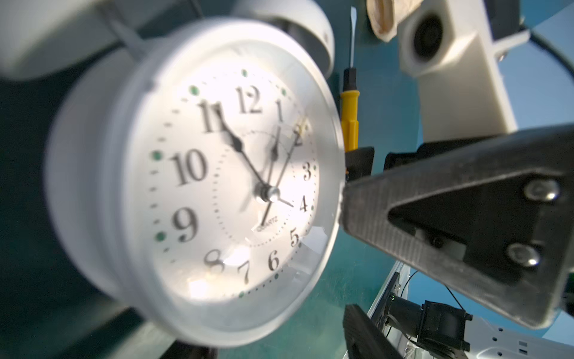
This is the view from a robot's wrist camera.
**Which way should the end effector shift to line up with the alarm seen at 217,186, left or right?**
Left

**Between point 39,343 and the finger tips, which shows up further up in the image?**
The finger tips

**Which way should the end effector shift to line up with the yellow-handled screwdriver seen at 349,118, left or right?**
Right

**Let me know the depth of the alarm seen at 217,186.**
7.1 cm

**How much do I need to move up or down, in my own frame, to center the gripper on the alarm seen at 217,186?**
5.8 cm up

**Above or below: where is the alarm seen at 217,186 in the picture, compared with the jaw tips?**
Above

